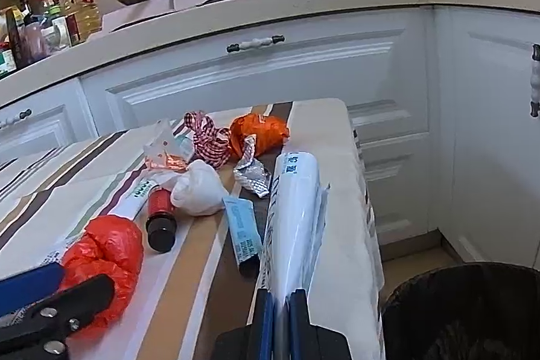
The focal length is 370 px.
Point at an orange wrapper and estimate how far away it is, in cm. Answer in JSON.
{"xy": [269, 128], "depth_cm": 35.8}
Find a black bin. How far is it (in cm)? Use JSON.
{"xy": [507, 336], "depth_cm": 40.3}
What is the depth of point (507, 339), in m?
0.403
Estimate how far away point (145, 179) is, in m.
0.346
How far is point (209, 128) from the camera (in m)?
0.384
